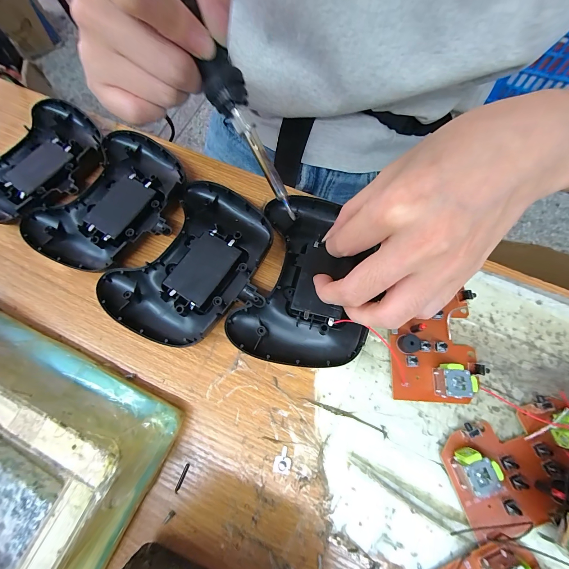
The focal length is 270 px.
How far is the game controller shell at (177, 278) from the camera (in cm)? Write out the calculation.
Opposite edges: (252, 204), (131, 331)
Physical size ≈ 13.0 cm
Size in pixels = √((252 − 131)² + (331 − 204)²) = 175 px
Depth = focal length × physical size / size in pixels = 270 × 13.0 / 175 = 20.1 cm
